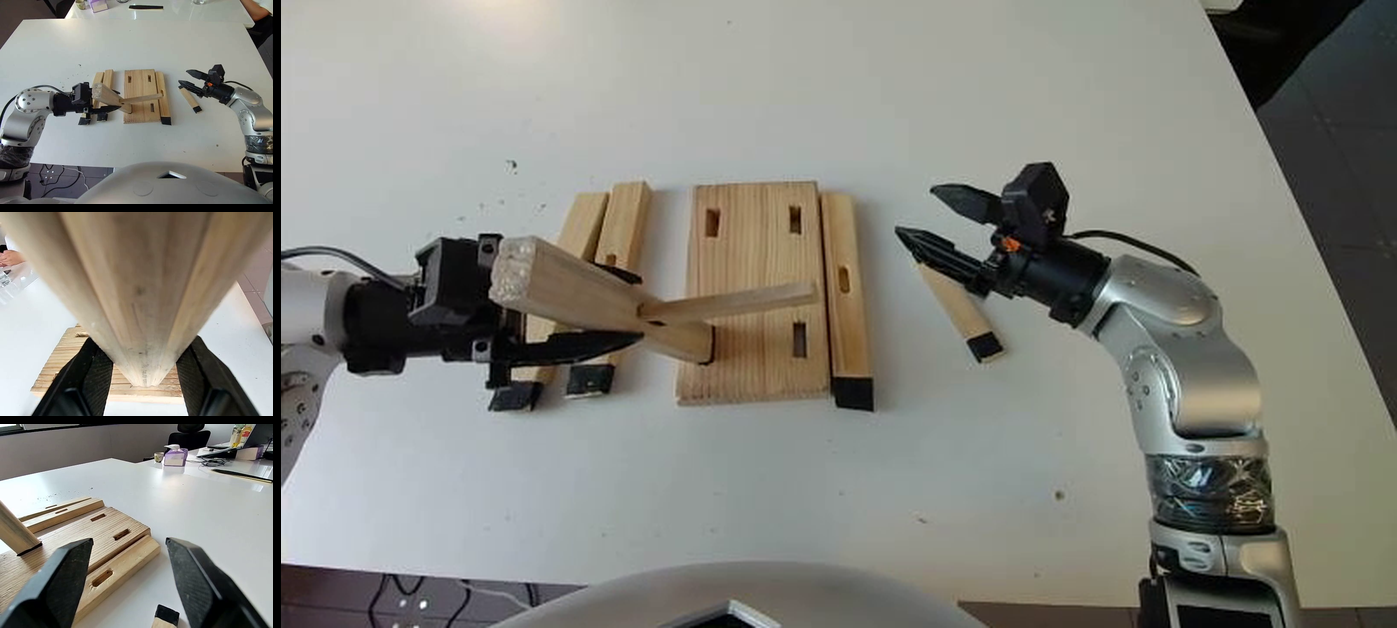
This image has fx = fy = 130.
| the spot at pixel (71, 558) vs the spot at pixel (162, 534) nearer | The spot at pixel (71, 558) |
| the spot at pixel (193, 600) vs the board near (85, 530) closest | The spot at pixel (193, 600) |
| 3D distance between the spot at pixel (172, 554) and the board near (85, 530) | 0.185 m |
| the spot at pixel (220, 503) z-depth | 0.336 m |
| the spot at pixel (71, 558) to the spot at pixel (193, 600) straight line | 0.068 m |
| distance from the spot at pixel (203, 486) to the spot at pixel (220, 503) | 0.124 m |
